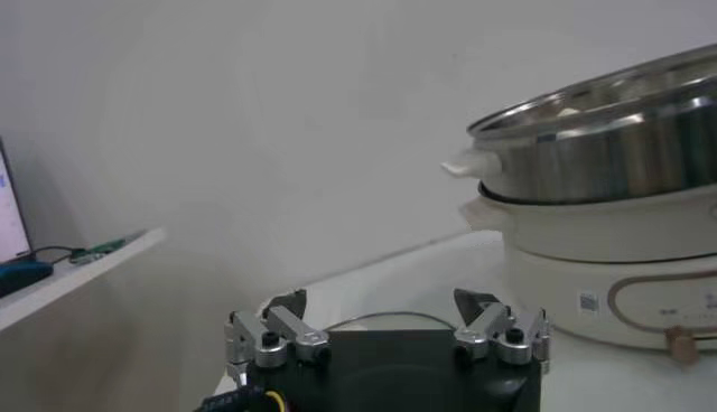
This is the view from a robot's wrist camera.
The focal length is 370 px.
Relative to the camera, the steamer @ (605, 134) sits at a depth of 26.7 centimeters.
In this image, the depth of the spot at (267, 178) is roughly 70.2 centimeters.
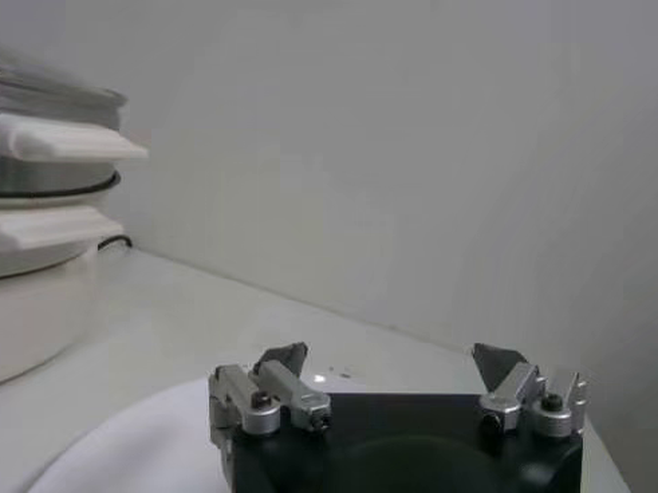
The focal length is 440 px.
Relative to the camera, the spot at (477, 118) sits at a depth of 51.5 centimeters.
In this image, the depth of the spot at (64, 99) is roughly 30.7 centimeters.
